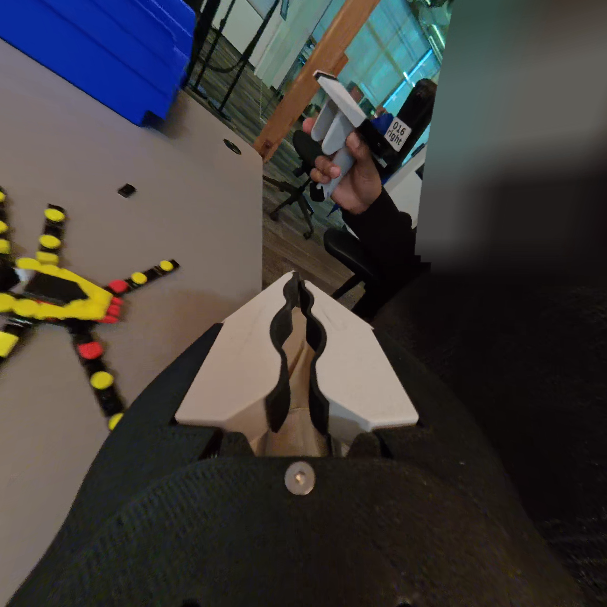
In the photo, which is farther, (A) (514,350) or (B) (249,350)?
(A) (514,350)

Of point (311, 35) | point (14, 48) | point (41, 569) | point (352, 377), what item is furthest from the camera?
point (311, 35)

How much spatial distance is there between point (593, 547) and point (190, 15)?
0.653 metres

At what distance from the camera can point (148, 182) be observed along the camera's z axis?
253mm

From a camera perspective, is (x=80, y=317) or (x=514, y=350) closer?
(x=80, y=317)

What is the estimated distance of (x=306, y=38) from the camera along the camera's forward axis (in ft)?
15.164

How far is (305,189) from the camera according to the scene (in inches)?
119.52

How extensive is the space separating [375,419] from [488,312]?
0.223 m

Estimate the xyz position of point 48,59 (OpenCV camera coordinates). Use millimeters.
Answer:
(-240, -229, 241)

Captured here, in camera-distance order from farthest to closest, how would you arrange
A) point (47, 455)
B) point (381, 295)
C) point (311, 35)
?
point (311, 35)
point (381, 295)
point (47, 455)

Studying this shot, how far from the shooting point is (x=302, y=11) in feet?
15.052

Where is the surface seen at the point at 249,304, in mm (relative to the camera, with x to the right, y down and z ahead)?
(-23, 1, 107)

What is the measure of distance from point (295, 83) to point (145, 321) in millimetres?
2845

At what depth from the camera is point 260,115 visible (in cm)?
366.7

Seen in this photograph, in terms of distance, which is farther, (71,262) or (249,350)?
(71,262)

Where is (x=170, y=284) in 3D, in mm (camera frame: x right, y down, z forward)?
(-105, -15, 203)

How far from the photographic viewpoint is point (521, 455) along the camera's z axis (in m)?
0.168

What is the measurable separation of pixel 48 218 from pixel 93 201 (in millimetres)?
42

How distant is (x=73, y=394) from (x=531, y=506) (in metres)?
0.264

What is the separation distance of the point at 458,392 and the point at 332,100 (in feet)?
1.118

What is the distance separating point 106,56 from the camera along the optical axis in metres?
0.242

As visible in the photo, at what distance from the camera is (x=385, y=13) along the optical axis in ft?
15.395

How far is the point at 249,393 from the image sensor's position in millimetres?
71
